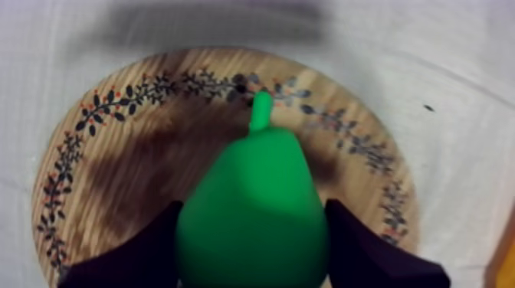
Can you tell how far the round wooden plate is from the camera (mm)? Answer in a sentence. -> That's 178 mm.
